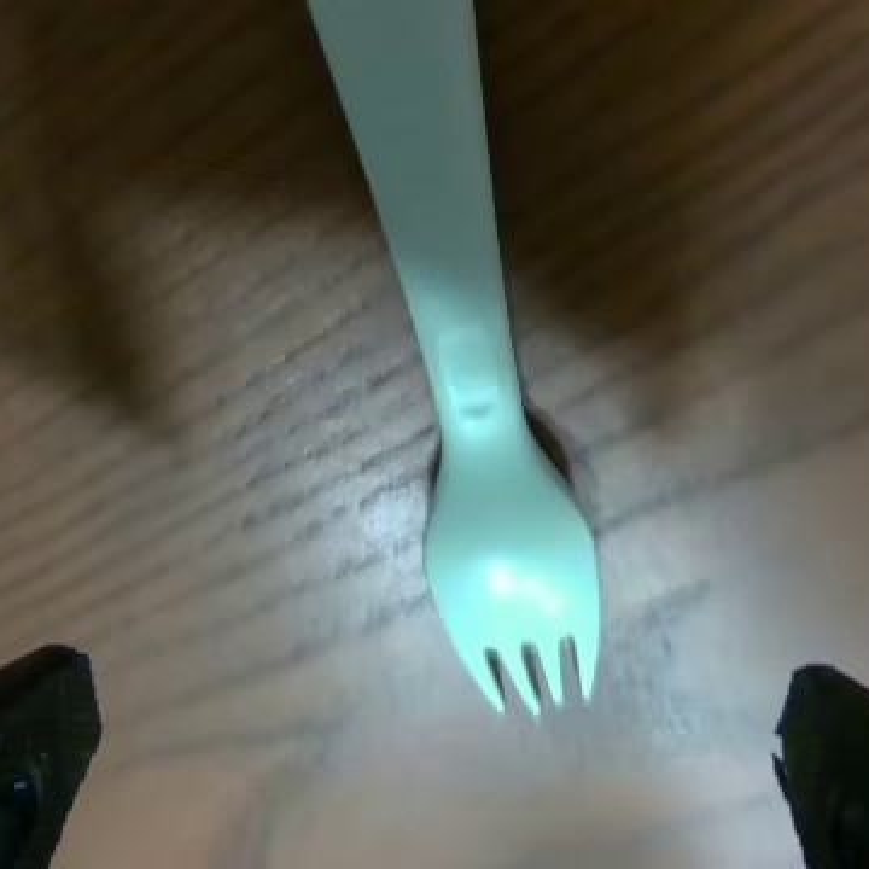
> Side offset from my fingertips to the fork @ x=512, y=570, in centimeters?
Right 1.2cm.
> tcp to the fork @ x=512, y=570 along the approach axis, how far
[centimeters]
2.8cm.
